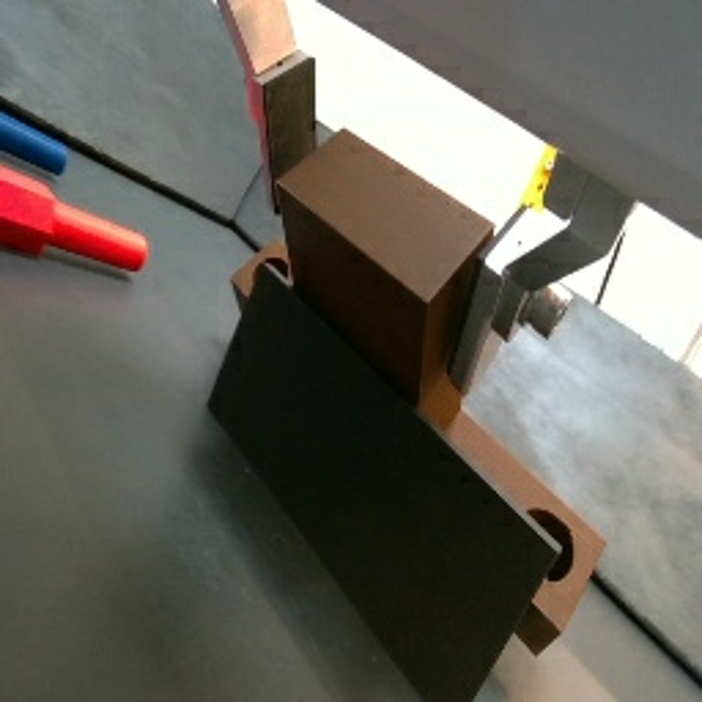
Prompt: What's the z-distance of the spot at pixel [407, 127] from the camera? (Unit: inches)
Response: 24.3

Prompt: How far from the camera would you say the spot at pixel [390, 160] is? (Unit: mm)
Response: 133

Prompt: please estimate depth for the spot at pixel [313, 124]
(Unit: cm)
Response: 14.9

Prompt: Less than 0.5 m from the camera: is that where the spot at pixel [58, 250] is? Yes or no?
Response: yes

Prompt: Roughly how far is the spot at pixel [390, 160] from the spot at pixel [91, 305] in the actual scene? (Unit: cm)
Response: 13.0

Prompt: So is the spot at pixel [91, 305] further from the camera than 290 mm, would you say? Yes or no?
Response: no

